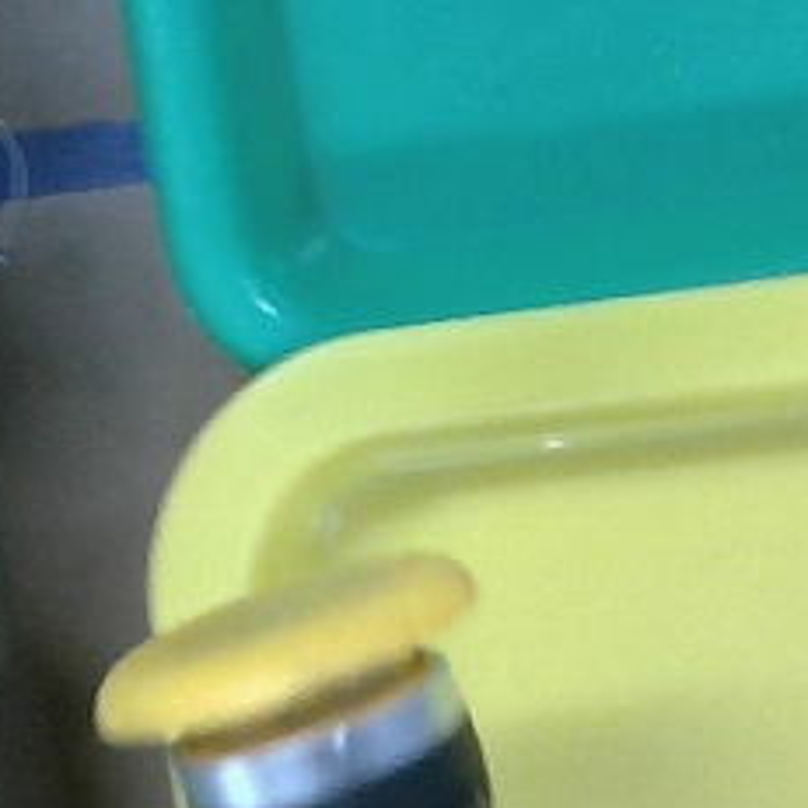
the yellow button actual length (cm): 3.8
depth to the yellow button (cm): 15.0
